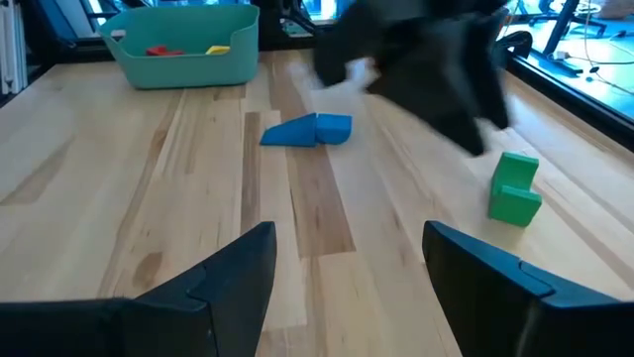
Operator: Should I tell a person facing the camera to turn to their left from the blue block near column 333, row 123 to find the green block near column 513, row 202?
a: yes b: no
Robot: a
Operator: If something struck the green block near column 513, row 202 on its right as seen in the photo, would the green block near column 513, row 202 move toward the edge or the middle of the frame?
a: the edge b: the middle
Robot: b
